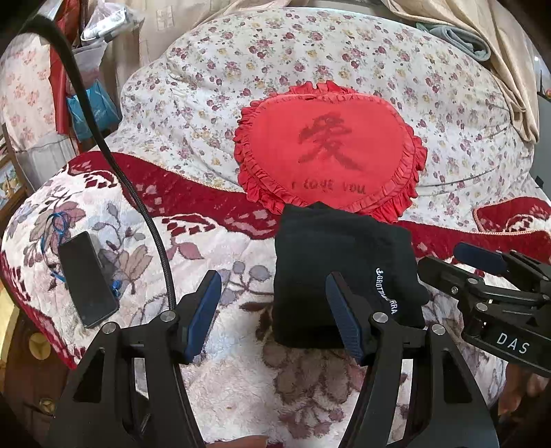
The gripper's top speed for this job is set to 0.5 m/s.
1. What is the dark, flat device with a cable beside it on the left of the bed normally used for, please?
Making calls and using apps.
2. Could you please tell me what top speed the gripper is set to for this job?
The gripper's top speed is set to 0.5 m/s.
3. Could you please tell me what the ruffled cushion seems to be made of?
It seems to be made of soft fabric.
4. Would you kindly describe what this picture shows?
A black robotic gripper reaches over a bed with a floral cover, where a dark folded cloth item lies in front of a red ruffled cushion and a phone rests to the left.
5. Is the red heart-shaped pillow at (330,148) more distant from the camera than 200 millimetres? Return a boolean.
True
